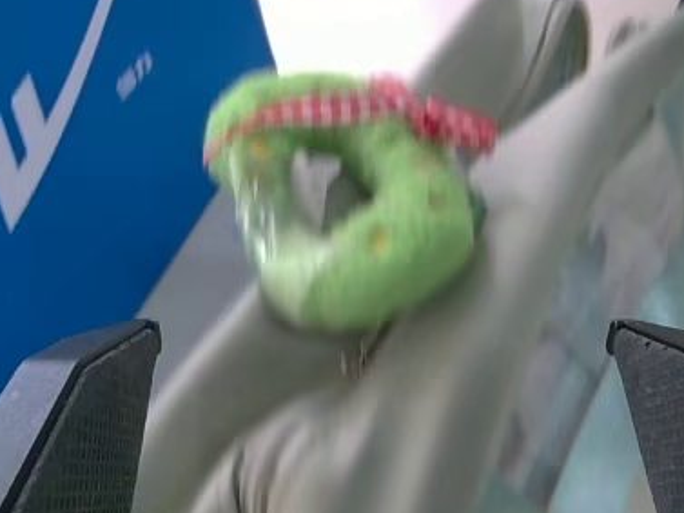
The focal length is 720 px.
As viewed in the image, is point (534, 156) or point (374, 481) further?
point (534, 156)

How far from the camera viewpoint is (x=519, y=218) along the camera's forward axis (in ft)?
0.500

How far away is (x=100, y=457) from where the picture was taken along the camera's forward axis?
0.076 m

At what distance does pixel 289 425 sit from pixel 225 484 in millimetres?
16

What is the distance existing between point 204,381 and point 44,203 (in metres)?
0.189

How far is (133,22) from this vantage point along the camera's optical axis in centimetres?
32.9

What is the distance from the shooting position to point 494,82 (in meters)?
0.212

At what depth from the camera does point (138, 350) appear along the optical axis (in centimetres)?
9.4

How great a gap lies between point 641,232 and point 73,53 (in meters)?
0.232

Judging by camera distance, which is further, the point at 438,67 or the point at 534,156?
the point at 438,67

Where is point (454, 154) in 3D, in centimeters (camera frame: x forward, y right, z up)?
(15.7, 2.4, 2.2)

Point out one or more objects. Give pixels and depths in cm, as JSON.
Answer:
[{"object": "keychain", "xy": [349, 202], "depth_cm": 16.0}]

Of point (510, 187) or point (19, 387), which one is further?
point (510, 187)

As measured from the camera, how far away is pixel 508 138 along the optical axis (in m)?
0.172

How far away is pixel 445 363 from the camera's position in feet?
0.441

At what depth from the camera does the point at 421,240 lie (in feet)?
0.448

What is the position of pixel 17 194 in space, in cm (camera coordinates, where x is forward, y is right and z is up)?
(28.4, -13.0, 2.5)
